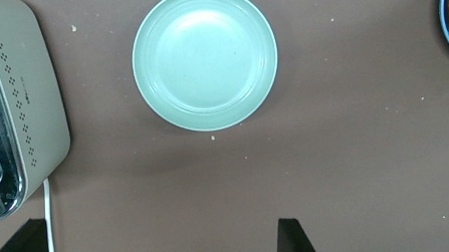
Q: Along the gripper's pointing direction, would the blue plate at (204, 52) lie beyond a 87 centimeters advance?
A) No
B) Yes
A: A)
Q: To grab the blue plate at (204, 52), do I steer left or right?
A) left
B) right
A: B)
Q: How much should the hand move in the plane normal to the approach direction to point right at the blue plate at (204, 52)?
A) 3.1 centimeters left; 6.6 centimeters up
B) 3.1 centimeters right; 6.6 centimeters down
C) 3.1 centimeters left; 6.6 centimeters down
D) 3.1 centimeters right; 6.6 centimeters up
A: D)
